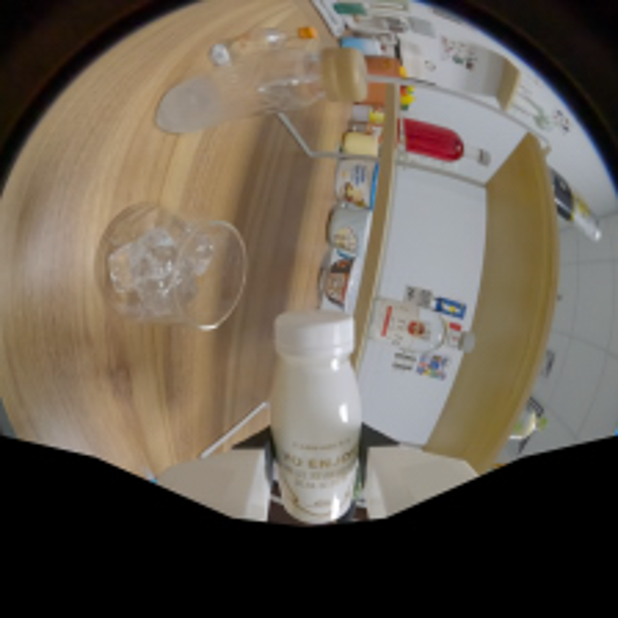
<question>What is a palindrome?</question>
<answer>A palindrome is a word or phrase that reads the same forwards and backwards, such as "level".</answer>
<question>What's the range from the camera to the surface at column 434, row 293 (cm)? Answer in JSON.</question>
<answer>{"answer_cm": 180.0}</answer>
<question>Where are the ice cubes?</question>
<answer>The ice cubes are in the clear glass on the wooden surface.</answer>
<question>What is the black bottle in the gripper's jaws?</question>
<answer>The bottle in the gripper's jaws is white, not black, and looks like a small drink bottle with a white cap.</answer>
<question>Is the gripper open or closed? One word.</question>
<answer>Closed</answer>
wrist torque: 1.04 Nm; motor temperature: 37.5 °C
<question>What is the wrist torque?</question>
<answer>The wrist torque is 1.04 Nm.</answer>
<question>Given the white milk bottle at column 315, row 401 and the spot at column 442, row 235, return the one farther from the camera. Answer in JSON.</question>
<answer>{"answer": "spot at column 442, row 235"}</answer>
